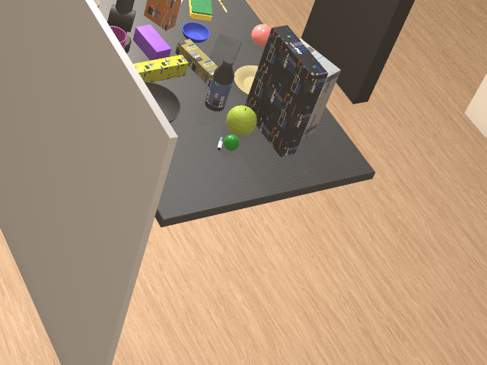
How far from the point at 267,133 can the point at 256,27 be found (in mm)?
420

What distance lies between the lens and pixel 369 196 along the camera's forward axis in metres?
3.990

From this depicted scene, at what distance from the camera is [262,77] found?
2.586 metres

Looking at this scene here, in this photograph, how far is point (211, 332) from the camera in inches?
130.29

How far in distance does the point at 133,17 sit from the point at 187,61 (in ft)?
0.695

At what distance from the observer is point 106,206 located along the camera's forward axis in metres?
2.484

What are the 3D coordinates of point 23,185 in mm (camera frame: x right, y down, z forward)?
(-698, 11, 3065)

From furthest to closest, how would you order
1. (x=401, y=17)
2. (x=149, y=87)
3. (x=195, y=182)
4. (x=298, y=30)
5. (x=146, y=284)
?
(x=298, y=30) → (x=401, y=17) → (x=146, y=284) → (x=149, y=87) → (x=195, y=182)

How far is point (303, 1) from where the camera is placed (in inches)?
191.45

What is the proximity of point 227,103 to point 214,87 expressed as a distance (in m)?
0.103

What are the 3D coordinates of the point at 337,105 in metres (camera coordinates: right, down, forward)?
(0.423, -0.348, 4.354)

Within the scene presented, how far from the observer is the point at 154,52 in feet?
8.872

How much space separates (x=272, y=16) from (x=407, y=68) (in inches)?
27.64

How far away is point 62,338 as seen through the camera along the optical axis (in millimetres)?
3006

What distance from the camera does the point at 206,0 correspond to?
9.717ft

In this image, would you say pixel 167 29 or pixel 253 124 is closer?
pixel 253 124

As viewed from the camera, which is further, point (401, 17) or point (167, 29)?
point (401, 17)
